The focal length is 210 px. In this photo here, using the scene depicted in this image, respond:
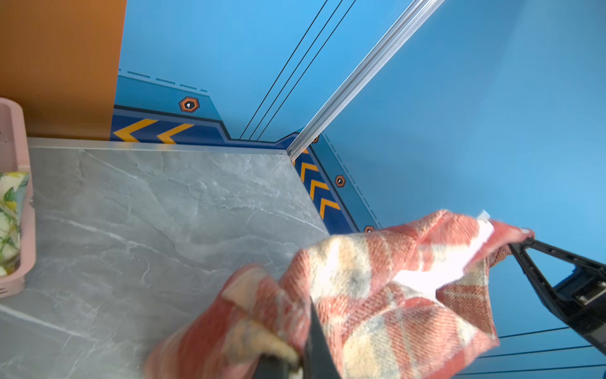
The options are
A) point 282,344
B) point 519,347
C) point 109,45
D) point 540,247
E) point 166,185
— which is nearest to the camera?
point 282,344

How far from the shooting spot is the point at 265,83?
55.6 centimetres

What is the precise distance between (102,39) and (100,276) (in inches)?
13.58

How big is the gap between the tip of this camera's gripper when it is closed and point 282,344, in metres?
0.029

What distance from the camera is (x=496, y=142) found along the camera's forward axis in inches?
20.08

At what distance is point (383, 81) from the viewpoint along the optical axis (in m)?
0.664

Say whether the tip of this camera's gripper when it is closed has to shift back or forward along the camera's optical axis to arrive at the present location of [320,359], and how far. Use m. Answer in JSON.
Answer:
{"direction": "back", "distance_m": 0.033}

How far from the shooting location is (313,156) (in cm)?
85.6

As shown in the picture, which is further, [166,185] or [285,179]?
[285,179]

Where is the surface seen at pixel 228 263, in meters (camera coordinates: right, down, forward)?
(-0.149, 0.163, 0.475)

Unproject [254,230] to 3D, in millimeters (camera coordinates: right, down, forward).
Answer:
(-109, 112, 562)

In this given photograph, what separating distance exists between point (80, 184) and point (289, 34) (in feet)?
1.628

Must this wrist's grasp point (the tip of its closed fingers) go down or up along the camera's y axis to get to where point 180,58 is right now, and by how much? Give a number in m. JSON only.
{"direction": "up", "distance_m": 0.277}

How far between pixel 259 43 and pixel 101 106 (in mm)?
331

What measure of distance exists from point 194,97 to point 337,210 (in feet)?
1.887

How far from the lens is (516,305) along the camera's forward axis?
510 millimetres

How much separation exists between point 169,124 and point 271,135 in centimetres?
33.5

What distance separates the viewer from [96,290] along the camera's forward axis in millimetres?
325

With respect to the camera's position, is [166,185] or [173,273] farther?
[166,185]

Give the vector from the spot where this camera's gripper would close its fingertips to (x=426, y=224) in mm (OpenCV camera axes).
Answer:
(108, -21, 80)

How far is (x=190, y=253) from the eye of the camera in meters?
0.436

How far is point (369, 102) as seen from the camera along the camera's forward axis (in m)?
0.696

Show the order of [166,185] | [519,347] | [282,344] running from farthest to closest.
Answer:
[519,347] > [166,185] > [282,344]

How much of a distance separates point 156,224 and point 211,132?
0.926 ft

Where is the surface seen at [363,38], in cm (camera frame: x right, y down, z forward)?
(19.0, -38.2, 59.0)

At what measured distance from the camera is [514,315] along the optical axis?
512mm

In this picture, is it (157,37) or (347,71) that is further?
(347,71)
